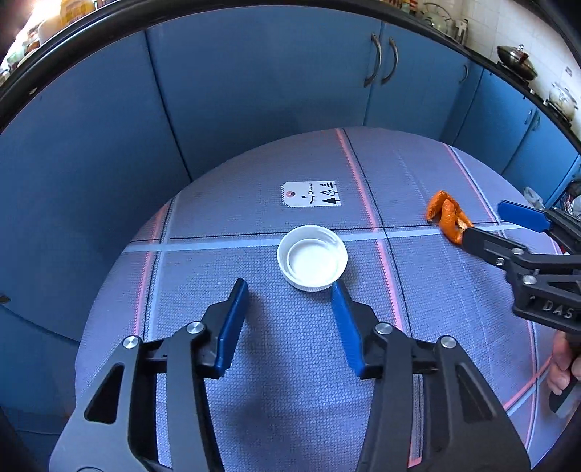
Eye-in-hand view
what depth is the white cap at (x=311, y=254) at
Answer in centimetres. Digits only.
14.0
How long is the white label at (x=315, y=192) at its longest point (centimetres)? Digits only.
4.5
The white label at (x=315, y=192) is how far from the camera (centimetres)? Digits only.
17.3
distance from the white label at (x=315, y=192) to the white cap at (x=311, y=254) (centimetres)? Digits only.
5.7
